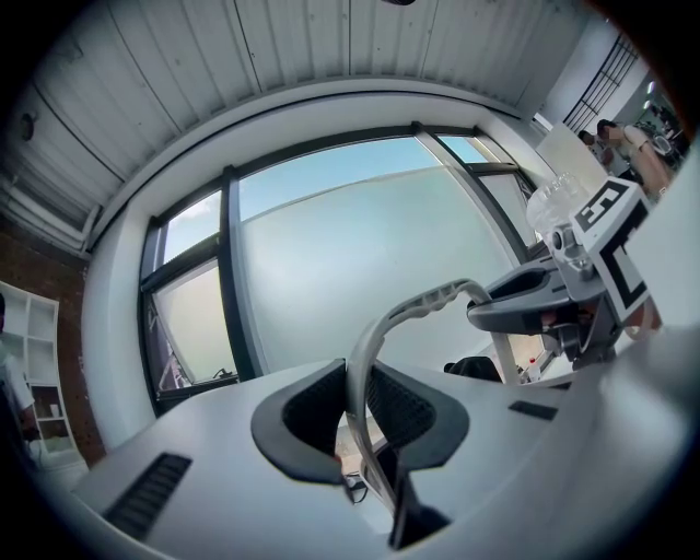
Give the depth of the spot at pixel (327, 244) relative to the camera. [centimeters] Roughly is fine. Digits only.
86
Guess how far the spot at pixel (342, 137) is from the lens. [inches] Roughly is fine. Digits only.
43
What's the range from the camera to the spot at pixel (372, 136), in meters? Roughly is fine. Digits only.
1.12
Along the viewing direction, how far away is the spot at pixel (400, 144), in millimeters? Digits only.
1131
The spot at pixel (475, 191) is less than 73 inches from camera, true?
yes
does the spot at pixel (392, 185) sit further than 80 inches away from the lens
no
